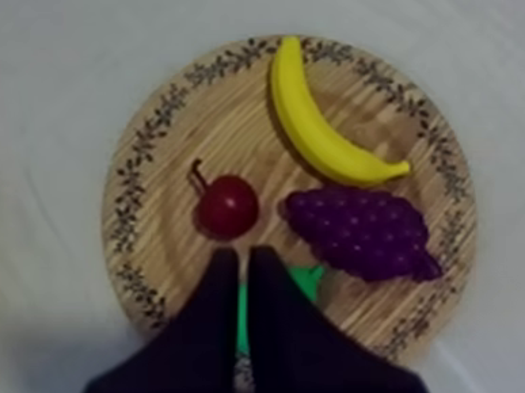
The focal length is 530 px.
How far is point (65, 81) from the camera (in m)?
0.494
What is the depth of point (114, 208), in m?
0.449
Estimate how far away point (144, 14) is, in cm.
50.9
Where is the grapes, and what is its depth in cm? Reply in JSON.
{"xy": [362, 229], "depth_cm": 40.3}
